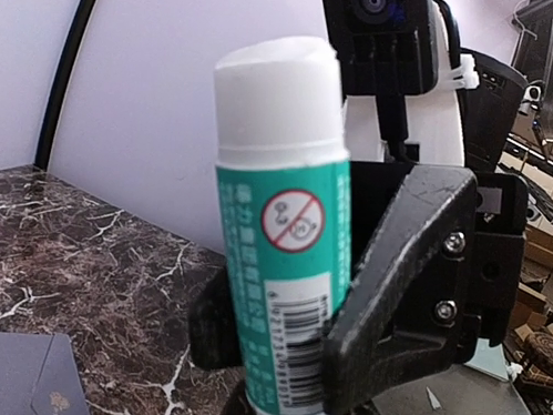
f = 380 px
<question>whether the spot at pixel (162, 225) is farther from the viewer than the spot at pixel (546, 354)
(yes/no)</question>
<answer>No</answer>
<question>If I'm looking through this camera, how far away is the spot at pixel (37, 206)? A rough figure will do.</question>
<answer>About 64 centimeters from the camera.</answer>
<question>Give me the depth of the spot at pixel (71, 374). A rough figure will do.</question>
<answer>Looks like 34 centimeters.</answer>
<question>Please determine whether the spot at pixel (50, 26) is closer to the camera than the spot at pixel (29, 324). (yes/no)</question>
<answer>No</answer>
